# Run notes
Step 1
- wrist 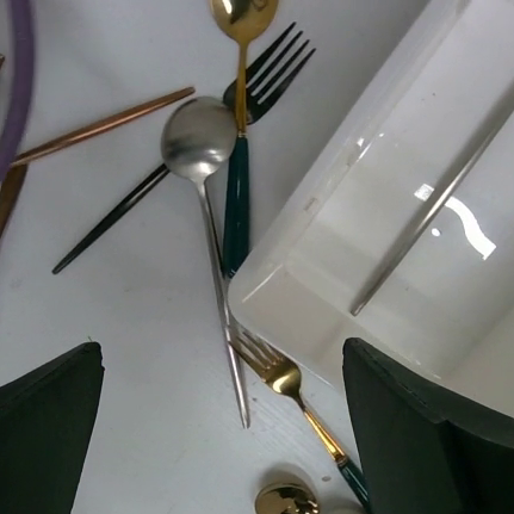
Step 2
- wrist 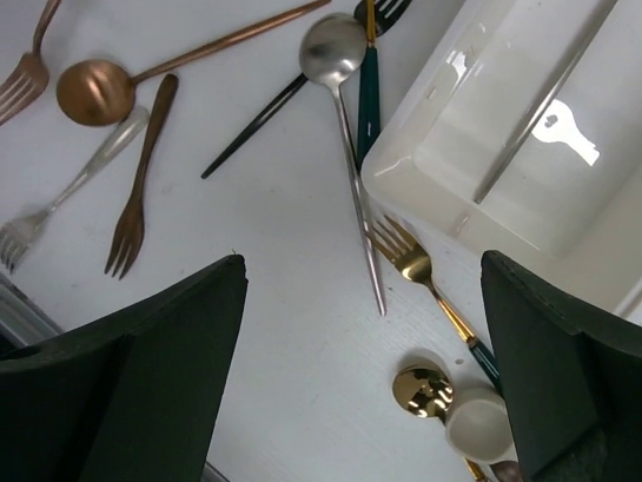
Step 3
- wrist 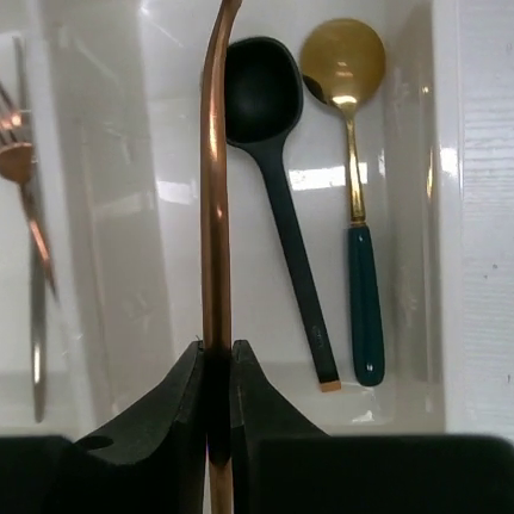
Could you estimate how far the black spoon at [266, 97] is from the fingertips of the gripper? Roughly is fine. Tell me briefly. I'd put it at 0.13 metres.
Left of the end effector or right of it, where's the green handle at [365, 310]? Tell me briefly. Right for the green handle at [365, 310].
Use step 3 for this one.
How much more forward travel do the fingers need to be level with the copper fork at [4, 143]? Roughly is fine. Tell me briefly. 0.15 metres forward.
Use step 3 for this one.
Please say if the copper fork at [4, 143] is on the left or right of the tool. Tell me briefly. I'd say left.
